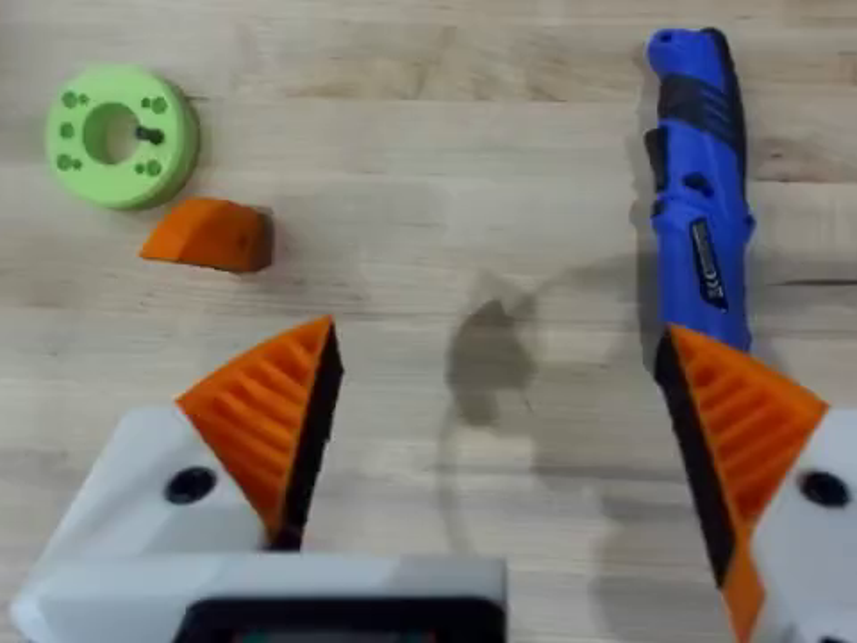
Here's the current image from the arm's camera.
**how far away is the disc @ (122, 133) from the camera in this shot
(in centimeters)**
Looks like 41.3 cm.

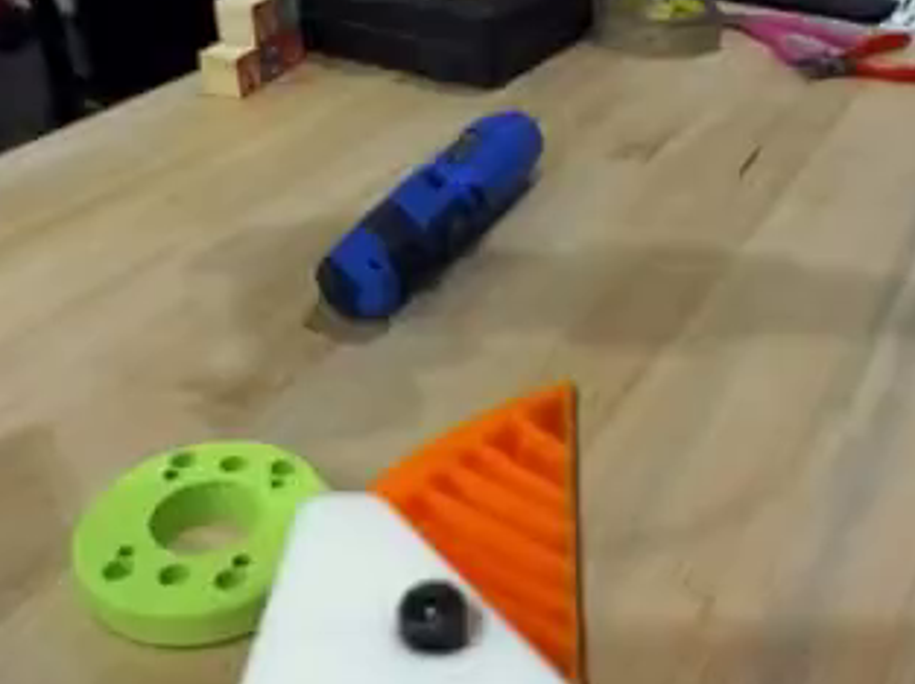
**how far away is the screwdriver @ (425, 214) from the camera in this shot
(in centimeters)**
Looks like 54.2 cm.

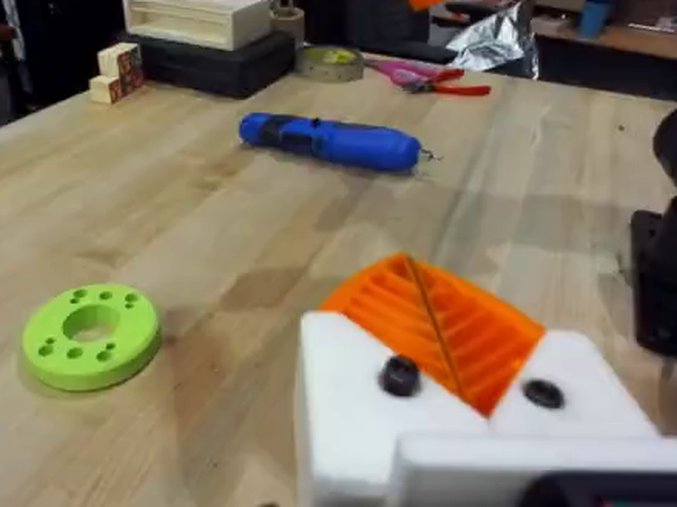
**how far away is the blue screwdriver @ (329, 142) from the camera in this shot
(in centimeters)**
Looks like 60.9 cm.

